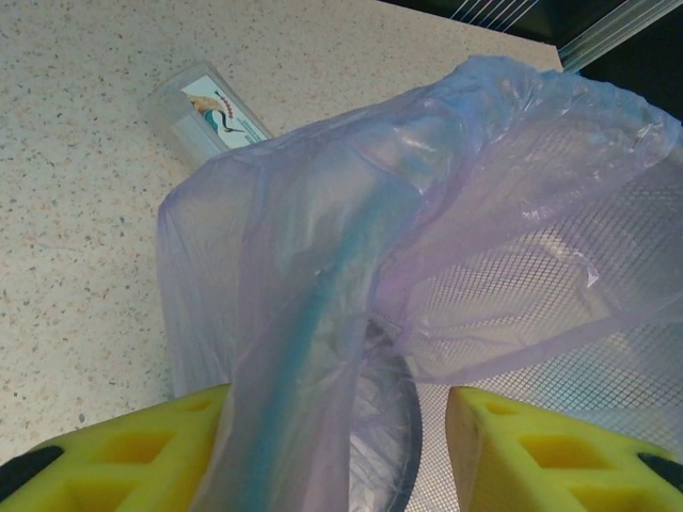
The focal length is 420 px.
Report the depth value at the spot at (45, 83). around 311 mm
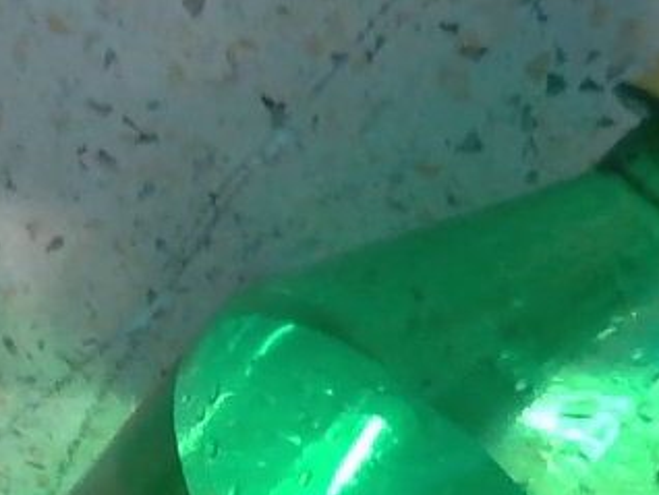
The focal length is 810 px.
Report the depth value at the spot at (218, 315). around 95 mm
